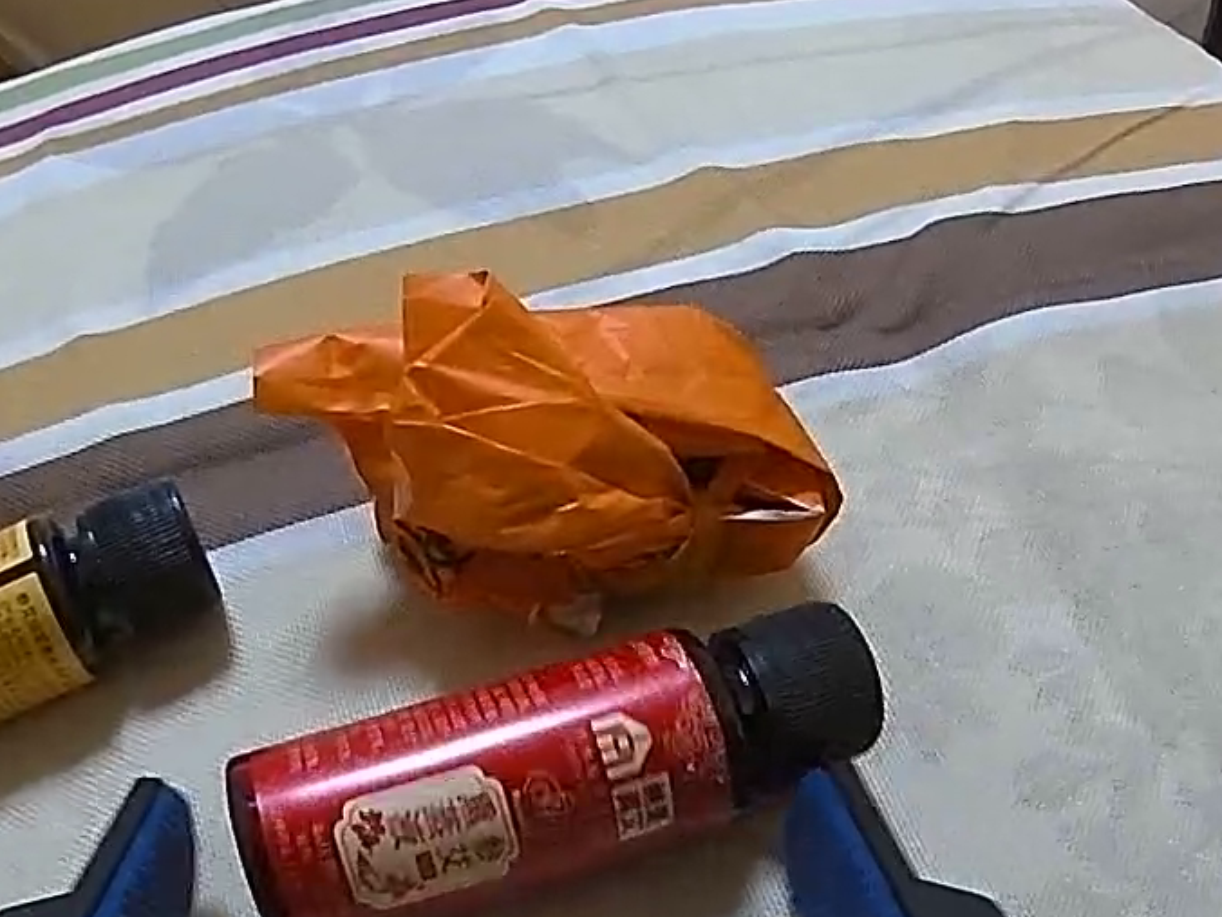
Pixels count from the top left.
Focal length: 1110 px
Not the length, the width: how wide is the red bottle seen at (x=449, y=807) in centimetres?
2.2 cm
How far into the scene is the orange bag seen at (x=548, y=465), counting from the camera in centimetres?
11.8 cm
